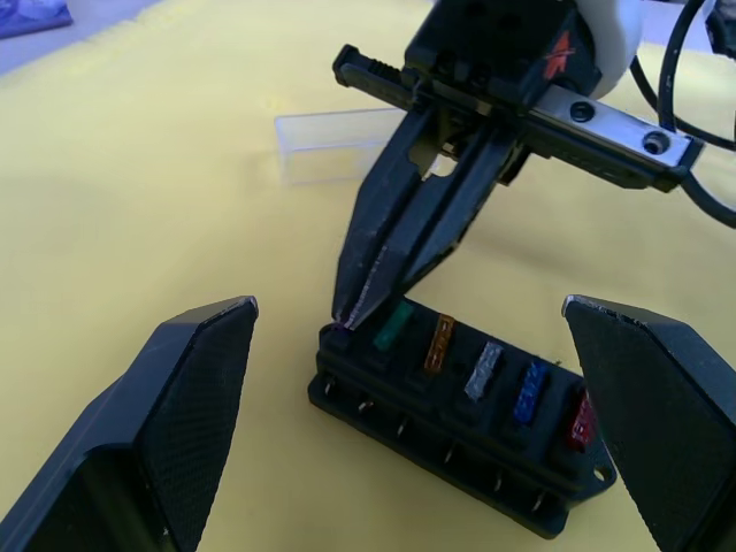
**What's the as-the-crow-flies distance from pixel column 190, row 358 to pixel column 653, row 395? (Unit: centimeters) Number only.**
7.3

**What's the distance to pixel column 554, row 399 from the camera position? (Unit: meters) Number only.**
0.140

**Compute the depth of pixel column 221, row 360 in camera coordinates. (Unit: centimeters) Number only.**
8.1

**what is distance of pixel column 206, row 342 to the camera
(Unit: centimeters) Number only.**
7.5

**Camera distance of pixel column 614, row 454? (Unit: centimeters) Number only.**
8.1

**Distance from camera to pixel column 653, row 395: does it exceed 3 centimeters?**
yes

